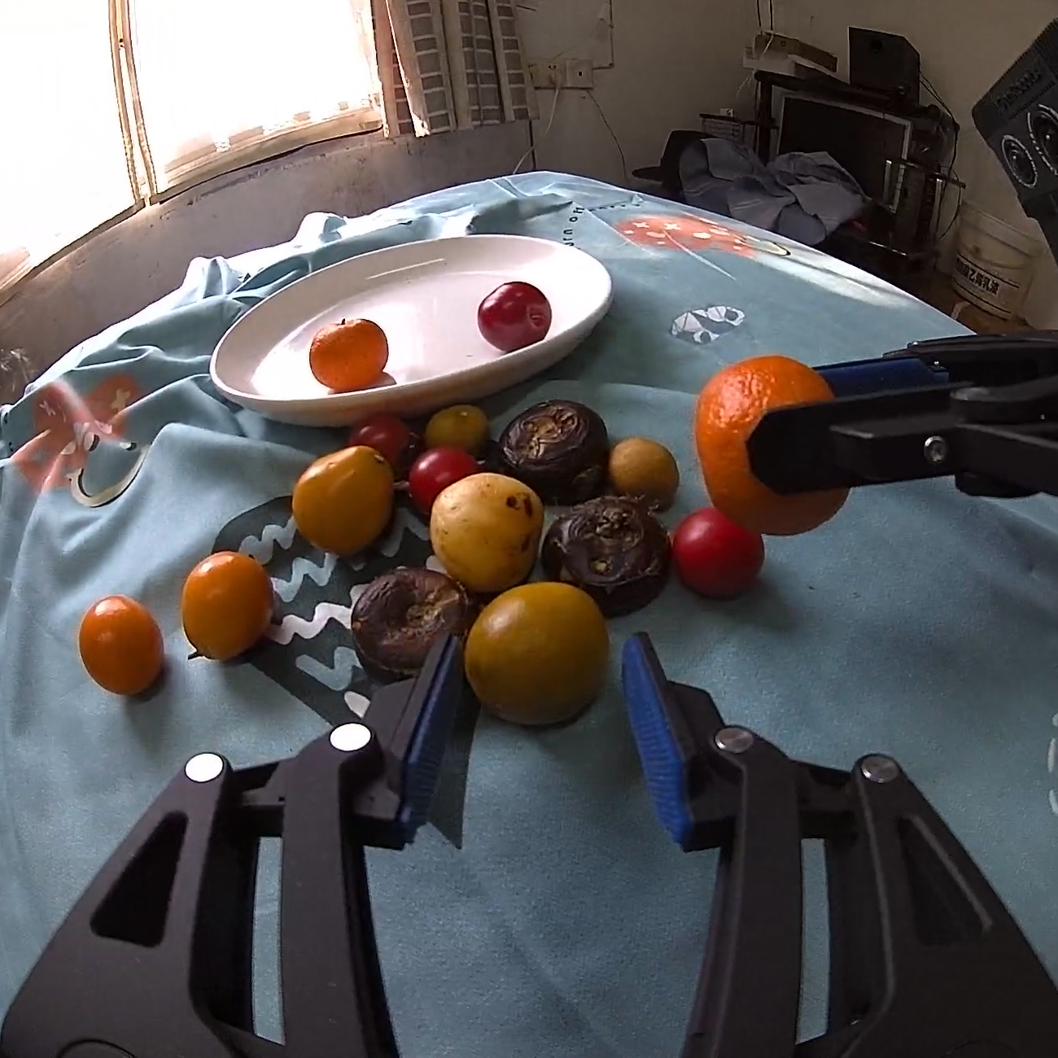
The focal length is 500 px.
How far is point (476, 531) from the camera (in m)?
0.152
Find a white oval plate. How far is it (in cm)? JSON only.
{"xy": [579, 269], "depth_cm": 30.9}
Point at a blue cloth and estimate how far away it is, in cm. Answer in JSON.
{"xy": [837, 692], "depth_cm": 13.2}
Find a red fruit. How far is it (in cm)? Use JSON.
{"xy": [514, 316], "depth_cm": 24.6}
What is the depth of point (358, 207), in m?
0.928
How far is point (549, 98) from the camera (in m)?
0.933
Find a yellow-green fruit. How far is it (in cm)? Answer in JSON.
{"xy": [536, 652], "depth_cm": 12.3}
